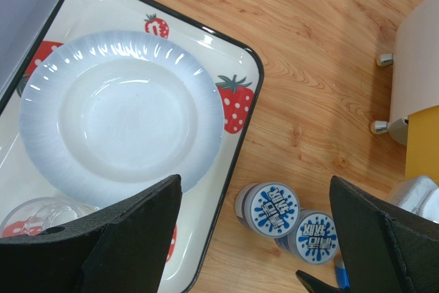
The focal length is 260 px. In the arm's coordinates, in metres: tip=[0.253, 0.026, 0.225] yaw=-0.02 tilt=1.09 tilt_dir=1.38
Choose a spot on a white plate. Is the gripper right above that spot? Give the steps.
White plate: pixel (120, 116)
Where the gripper would land: (206, 191)
Offset right in the image ≈ -0.109 m
Offset up in the image ≈ 0.088 m
Image right, in the arm's axes = (cos(yaw), sin(yaw)) = (cos(-0.02), sin(-0.02)) = (1.000, -0.020)
Image up, in the arm's axes = (-sin(yaw), cos(yaw)) = (0.020, 1.000)
Move = offset right × image right + offset up × image up = -0.109 × (1.000, -0.020) + 0.088 × (0.020, 1.000) = (-0.107, 0.090) m
New position = tip + move = (0.253, 0.026) + (-0.107, 0.090) = (0.146, 0.116) m
Length of the move = √((-0.107)² + 0.090²) = 0.140 m
Lined up (within 0.02 m)? 0.140 ≥ 0.02, so no
